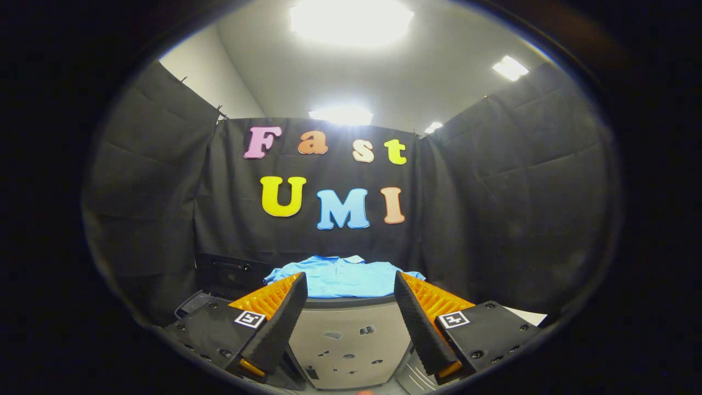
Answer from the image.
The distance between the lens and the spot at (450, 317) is 64 millimeters.
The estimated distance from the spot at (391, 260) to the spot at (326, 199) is 662 millimeters.
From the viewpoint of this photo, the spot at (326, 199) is 1225 millimeters away.
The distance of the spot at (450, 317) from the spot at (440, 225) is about 1102 millimeters.
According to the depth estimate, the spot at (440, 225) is 1049 millimeters from the camera.
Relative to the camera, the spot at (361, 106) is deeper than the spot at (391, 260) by 1552 millimeters.
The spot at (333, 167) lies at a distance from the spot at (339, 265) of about 928 millimeters.
